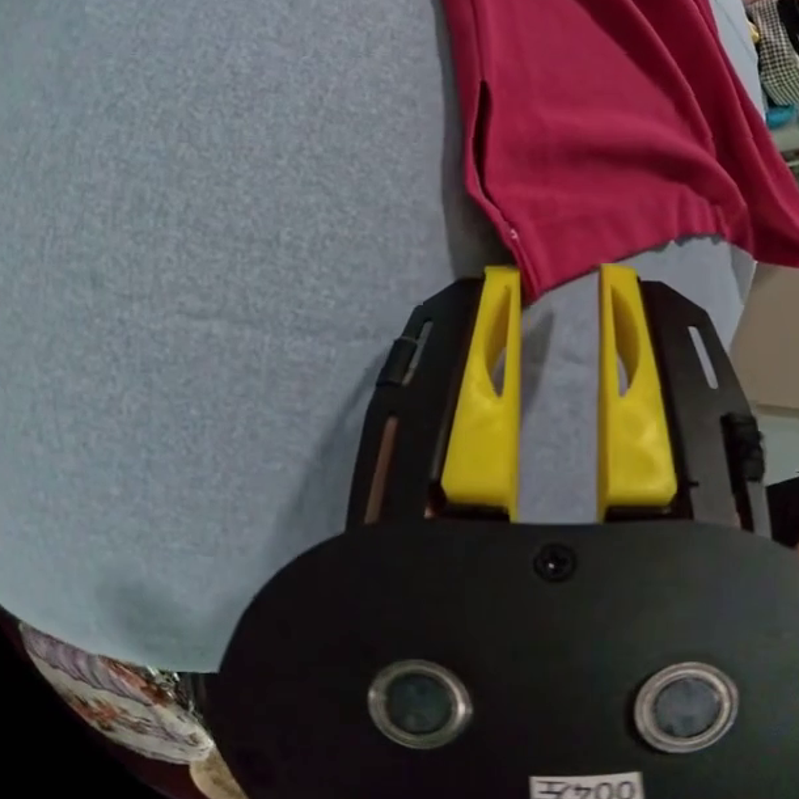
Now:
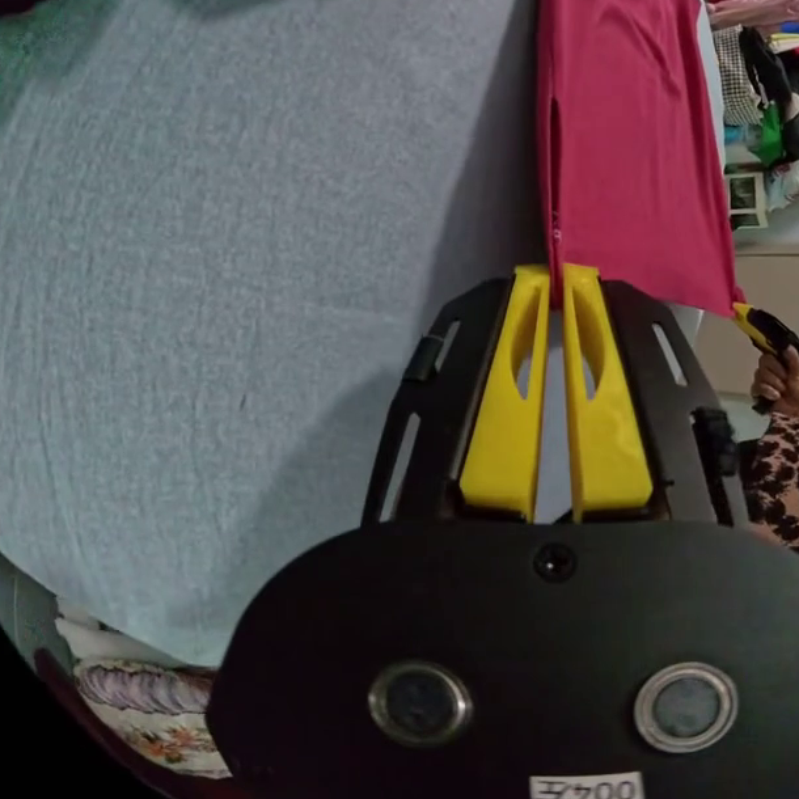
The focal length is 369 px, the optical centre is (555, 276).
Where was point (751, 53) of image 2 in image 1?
[792, 21]
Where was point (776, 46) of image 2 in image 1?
out of view
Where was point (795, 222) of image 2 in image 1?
out of view
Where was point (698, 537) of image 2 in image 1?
on the gripper
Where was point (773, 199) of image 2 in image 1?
out of view
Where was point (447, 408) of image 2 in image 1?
on the gripper
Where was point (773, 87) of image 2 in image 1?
out of view
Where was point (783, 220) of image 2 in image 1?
out of view
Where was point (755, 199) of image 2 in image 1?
out of view
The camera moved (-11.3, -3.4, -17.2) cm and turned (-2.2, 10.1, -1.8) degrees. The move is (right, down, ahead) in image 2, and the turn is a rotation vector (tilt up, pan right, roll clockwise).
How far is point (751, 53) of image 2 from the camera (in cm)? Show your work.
In image 1: (792, 21)
Lens distortion: too large to triangulate
Estimated depth ≈ 153.8 cm
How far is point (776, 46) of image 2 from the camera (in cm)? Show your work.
In image 1: out of view, so can't triangulate
Estimated depth ≈ 175.6 cm
